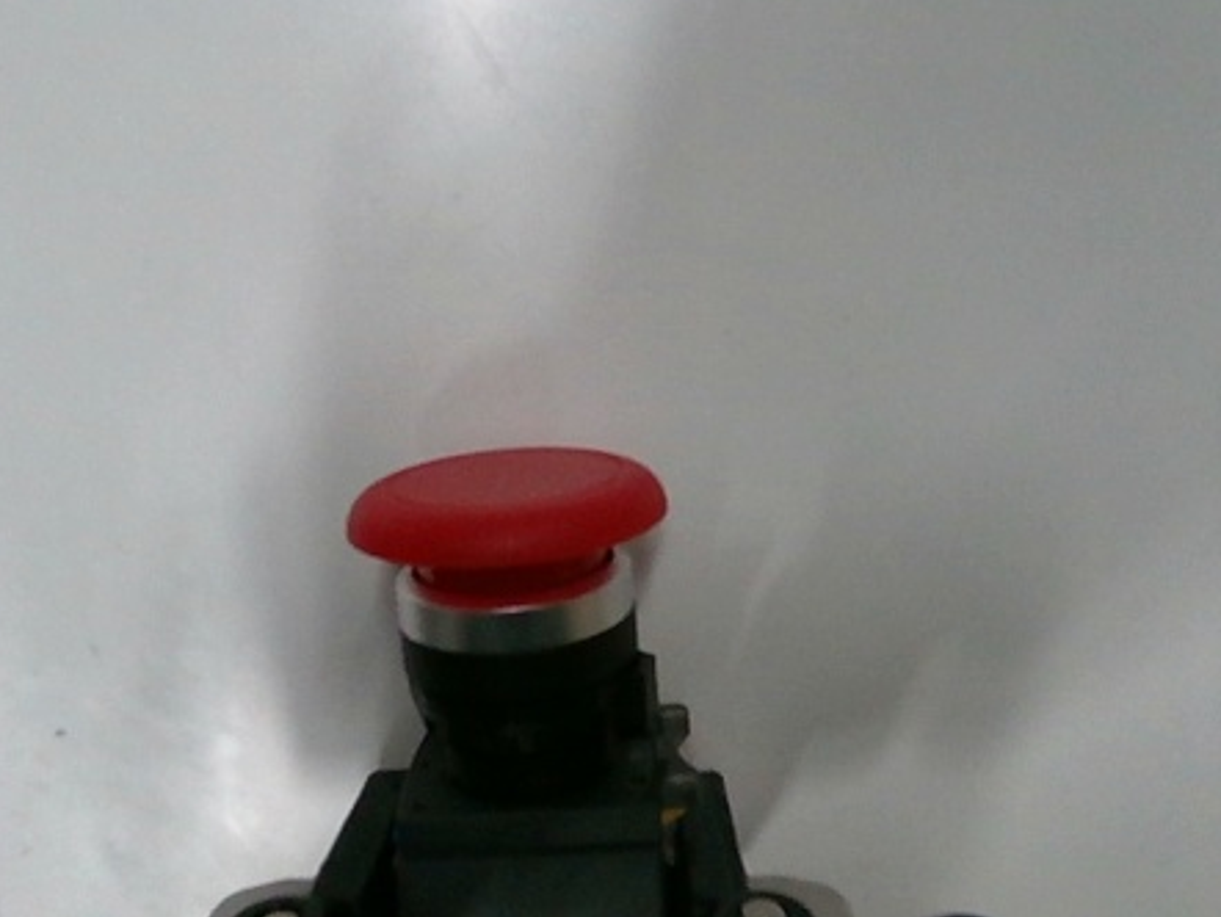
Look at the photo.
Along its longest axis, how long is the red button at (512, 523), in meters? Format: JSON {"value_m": 0.042}
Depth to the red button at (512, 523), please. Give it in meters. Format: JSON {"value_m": 0.138}
